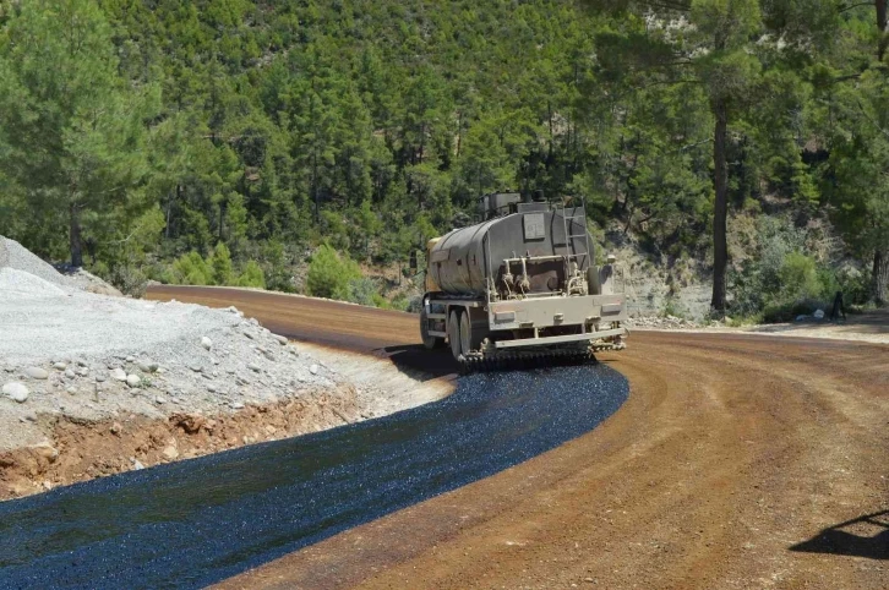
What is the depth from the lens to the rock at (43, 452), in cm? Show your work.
Edge pixels: (34, 444), (56, 459)
Real size across the line of sight ≈ 33.8 cm
Size in the image = √((56 − 34)² + (459 − 444)²) = 27 px
Focal length ≈ 930 px
Depth = focal length × real size ÷ size in the image = 930 × 33.8 ÷ 27 = 1164.2 cm
